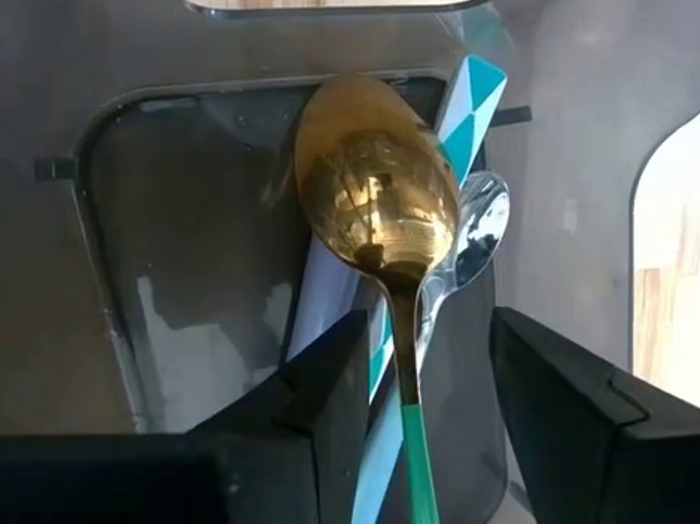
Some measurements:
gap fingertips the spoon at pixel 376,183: 3.7 centimeters.
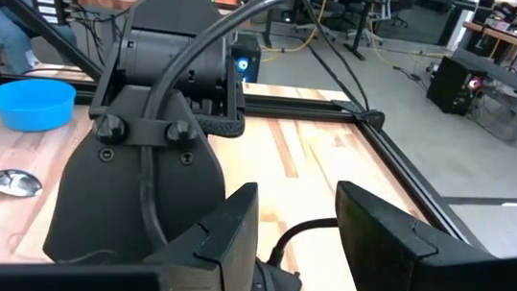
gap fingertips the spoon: 45.0 centimeters.
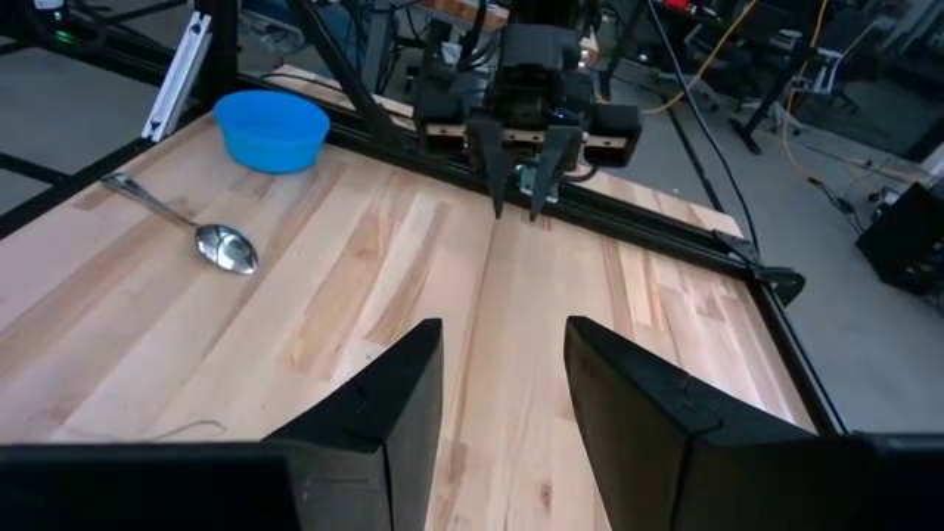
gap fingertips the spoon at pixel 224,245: 37.9 centimeters.
